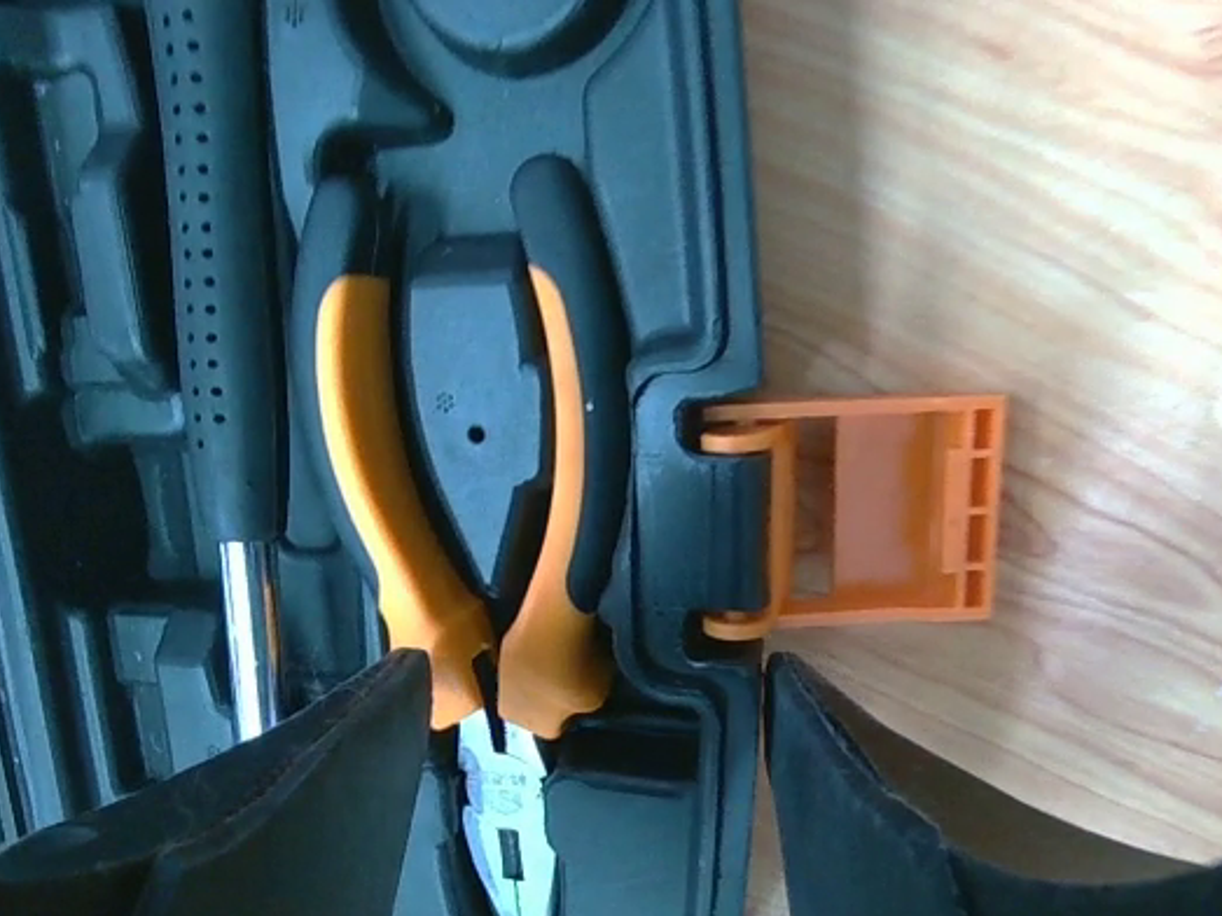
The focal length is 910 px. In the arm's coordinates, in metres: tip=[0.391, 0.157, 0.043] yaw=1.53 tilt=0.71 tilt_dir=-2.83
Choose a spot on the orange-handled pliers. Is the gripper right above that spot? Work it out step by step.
Orange-handled pliers: pixel (554, 667)
Going straight down, the gripper lands at: (598, 670)
Offset right in the picture ≈ -0.007 m
Offset up in the picture ≈ 0.001 m
Picture right, in the arm's axes = (cos(yaw), sin(yaw)) = (cos(1.53), sin(1.53)) = (0.041, 0.999)
Picture up, in the arm's axes = (-sin(yaw), cos(yaw)) = (-0.999, 0.041)
Move = offset right · picture right + offset up · picture up = -0.007 · (0.041, 0.999) + 0.001 · (-0.999, 0.041) = (-0.001, -0.007) m
New position = tip + move = (0.391, 0.157) + (-0.001, -0.007) = (0.390, 0.150) m
Length of the move = √((-0.001)² + (-0.007)²) = 0.007 m
Lined up (within 0.02 m)? 0.007 < 0.02, so yes
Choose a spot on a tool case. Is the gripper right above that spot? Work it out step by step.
Tool case: pixel (82, 211)
Going straight down, the gripper lands at: (598, 670)
Offset right in the picture ≈ -0.094 m
Offset up in the picture ≈ 0.075 m
Picture right, in the arm's axes = (cos(yaw), sin(yaw)) = (cos(1.53), sin(1.53)) = (0.041, 0.999)
Picture up, in the arm's axes = (-sin(yaw), cos(yaw)) = (-0.999, 0.041)
Move = offset right · picture right + offset up · picture up = -0.094 · (0.041, 0.999) + 0.075 · (-0.999, 0.041) = (-0.079, -0.091) m
New position = tip + move = (0.391, 0.157) + (-0.079, -0.091) = (0.312, 0.066) m
Length of the move = √((-0.079)² + (-0.091)²) = 0.121 m
Lined up (within 0.02 m)? 0.121 ≥ 0.02, so no
